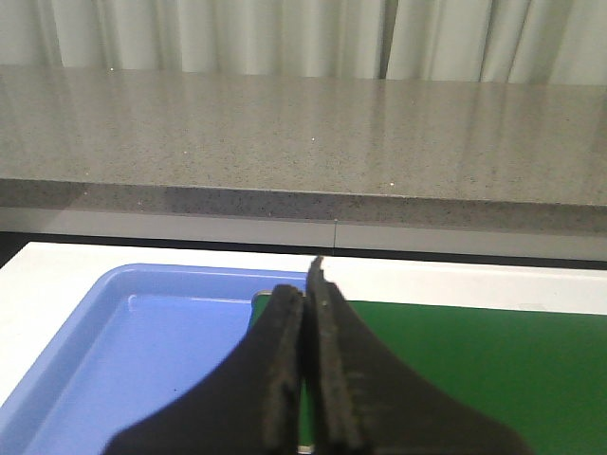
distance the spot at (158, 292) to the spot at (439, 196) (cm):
35.1
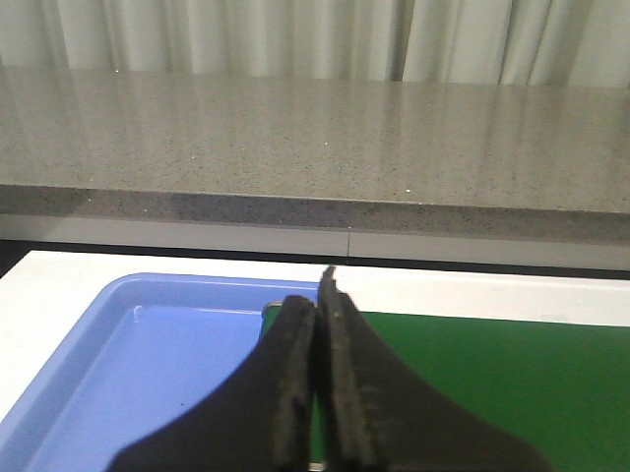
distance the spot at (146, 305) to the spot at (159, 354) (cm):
7.8
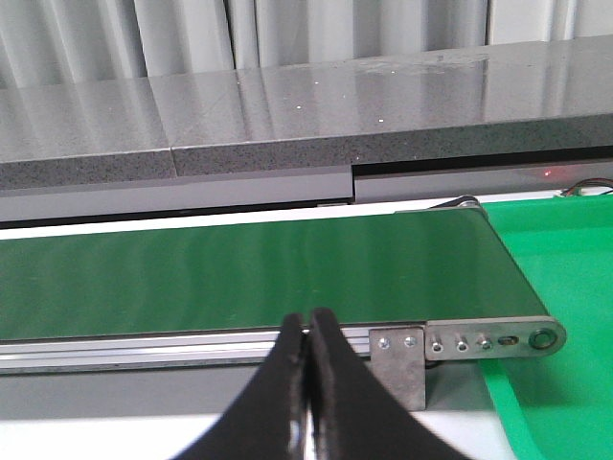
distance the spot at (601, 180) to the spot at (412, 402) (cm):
41.9
